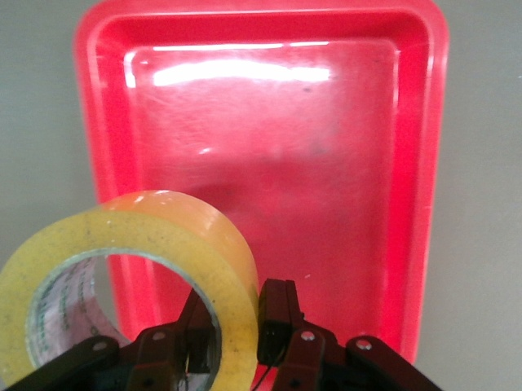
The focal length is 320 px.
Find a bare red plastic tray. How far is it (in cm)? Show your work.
Location: (289, 113)
Opposite edges: (91, 149), (433, 182)
Apparent size = sqrt((433 - 91)^2 + (182 - 149)^2) = 344 px
True size: about 26.4 cm
Distance = focal length * true size / apparent size = 320 * 26.4 / 344 = 24.6 cm
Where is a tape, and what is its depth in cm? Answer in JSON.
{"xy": [171, 228], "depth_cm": 11.4}
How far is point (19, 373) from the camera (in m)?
0.12
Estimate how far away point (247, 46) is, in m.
0.24
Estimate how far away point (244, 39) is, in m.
0.24
